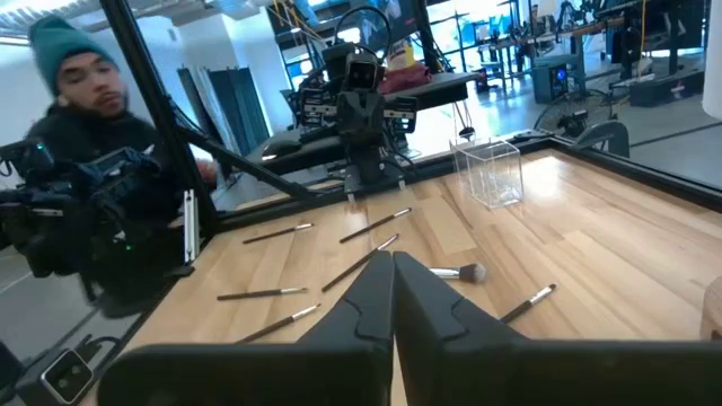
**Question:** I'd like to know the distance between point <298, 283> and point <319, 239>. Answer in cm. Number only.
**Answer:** 12.9

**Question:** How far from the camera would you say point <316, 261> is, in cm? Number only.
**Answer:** 55.0

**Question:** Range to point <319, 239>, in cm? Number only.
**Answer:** 62.2

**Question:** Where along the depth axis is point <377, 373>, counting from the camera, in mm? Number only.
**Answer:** 36

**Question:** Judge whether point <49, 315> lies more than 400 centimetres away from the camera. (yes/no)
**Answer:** No

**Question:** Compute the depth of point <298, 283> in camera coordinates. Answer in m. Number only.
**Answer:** 0.504

